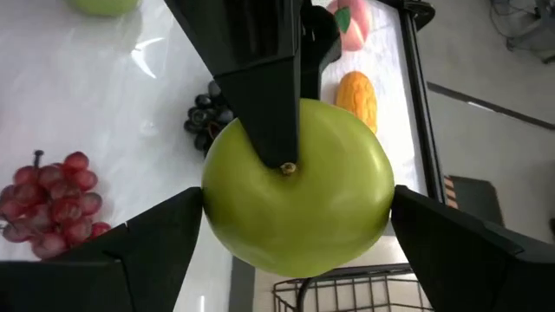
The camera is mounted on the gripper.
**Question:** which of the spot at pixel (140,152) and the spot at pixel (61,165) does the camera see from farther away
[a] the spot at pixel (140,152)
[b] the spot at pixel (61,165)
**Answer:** a

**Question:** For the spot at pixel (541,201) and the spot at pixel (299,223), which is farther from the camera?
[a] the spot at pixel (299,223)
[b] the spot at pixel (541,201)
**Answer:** b

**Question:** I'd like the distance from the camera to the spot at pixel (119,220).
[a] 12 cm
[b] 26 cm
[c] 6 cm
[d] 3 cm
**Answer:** b

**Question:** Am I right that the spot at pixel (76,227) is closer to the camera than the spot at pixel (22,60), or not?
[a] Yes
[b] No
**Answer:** a

